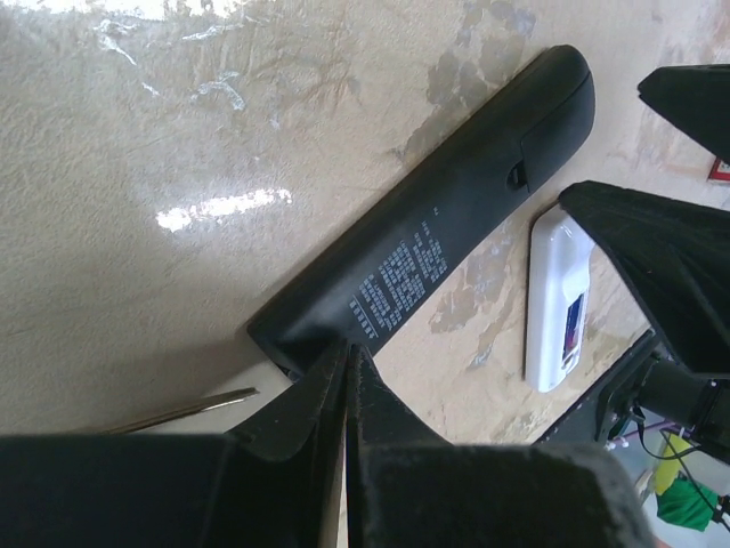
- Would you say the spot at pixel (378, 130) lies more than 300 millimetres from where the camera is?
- no
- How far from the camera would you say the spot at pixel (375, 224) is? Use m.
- About 0.154 metres from the camera.
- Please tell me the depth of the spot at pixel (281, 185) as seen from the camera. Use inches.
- That's 5.3 inches.
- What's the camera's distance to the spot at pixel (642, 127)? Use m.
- 0.303 metres, roughly.
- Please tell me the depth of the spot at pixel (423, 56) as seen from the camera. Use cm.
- Close to 15.4 centimetres.
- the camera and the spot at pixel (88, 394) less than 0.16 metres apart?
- yes
